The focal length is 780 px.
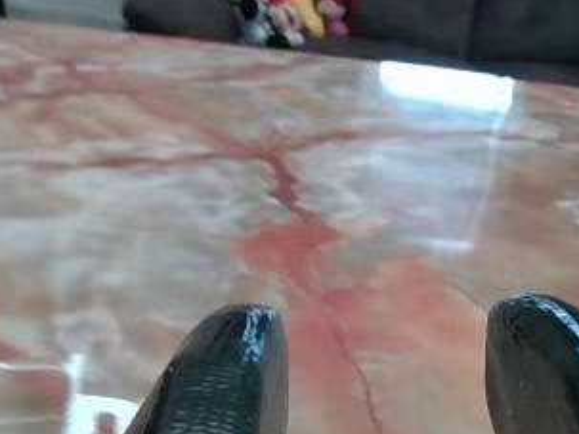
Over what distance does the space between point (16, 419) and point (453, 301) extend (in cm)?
19.2

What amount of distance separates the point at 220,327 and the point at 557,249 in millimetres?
361

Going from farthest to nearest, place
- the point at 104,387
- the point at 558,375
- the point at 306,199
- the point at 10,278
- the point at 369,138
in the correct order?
the point at 369,138
the point at 306,199
the point at 10,278
the point at 104,387
the point at 558,375

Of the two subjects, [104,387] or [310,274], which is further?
[310,274]

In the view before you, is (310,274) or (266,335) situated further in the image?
(310,274)

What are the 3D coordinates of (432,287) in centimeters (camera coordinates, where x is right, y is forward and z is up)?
(6.7, 35.9, -3.3)

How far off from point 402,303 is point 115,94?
333mm

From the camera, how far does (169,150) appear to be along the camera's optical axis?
1.627 ft

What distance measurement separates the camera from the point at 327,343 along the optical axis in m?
0.309

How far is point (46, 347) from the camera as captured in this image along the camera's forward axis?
29.2cm

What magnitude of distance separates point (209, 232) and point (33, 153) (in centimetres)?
14.2

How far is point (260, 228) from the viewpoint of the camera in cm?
40.1

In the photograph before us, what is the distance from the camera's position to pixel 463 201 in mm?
460

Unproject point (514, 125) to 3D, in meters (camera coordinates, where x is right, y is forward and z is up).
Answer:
(0.182, 0.622, 0.074)

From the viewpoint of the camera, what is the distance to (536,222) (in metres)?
0.444

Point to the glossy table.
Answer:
[436, 86]

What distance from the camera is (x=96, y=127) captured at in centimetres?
52.1

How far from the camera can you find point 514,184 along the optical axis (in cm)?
49.6
